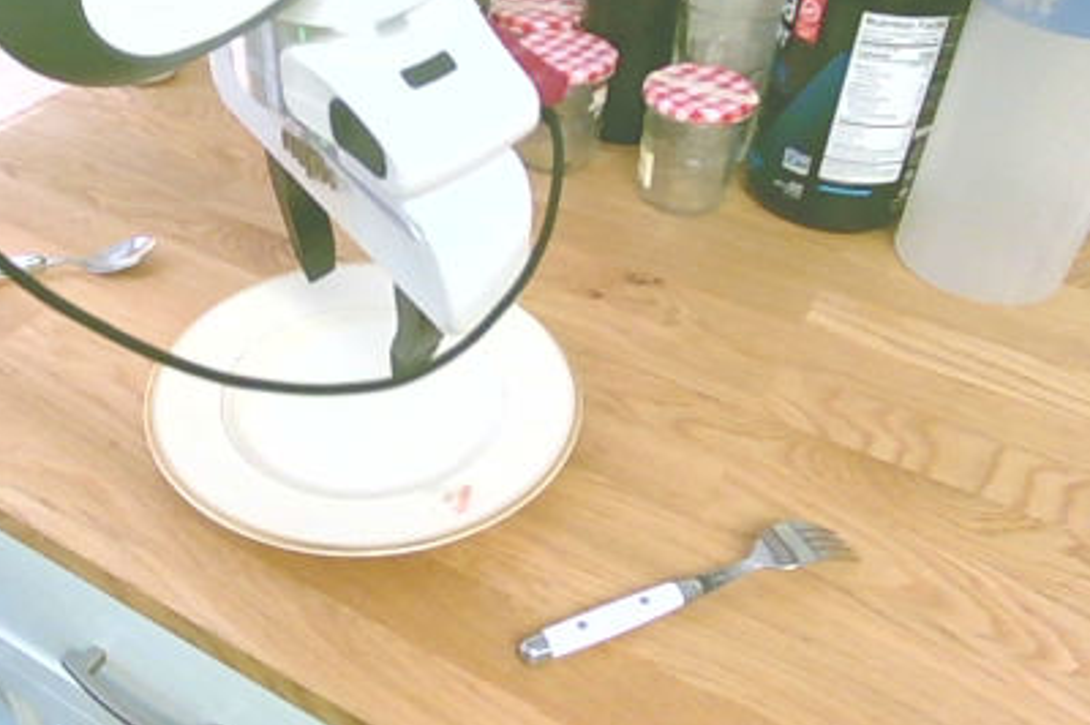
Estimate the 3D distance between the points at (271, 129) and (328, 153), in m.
0.06
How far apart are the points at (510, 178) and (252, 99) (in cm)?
16.2
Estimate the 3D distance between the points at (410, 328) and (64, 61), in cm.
21.9
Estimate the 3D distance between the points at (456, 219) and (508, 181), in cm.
2.5
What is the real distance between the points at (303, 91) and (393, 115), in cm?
3.9
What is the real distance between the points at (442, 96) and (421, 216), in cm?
4.3
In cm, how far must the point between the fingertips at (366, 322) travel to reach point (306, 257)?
4.7
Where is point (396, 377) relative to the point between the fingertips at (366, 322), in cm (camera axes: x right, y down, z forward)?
1.6, 2.7, -3.6
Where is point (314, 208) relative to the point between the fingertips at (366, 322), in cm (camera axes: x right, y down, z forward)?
-2.6, -5.8, -2.3
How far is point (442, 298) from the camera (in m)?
0.41
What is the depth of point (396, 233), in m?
0.43
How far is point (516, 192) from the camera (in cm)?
39.7
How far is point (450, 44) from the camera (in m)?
0.39
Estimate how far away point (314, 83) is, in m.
0.38
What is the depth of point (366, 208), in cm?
44.3
